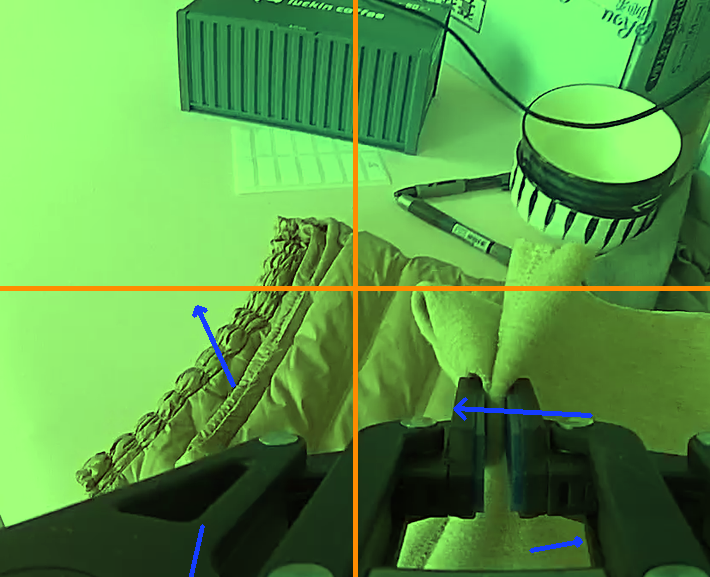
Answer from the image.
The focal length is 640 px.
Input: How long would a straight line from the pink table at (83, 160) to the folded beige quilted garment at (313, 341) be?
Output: 302 millimetres
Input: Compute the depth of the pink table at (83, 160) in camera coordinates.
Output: 505 millimetres
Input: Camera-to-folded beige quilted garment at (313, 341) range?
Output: 333 millimetres
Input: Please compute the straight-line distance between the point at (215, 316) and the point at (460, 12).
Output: 425 millimetres
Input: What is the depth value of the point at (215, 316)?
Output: 401 millimetres
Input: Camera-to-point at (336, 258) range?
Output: 372 millimetres
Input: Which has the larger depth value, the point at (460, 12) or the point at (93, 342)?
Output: The point at (460, 12)
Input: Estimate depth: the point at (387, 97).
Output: 514 millimetres
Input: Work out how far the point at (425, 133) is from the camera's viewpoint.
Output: 563 millimetres
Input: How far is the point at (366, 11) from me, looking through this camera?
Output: 529 millimetres
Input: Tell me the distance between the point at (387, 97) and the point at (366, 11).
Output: 88 millimetres
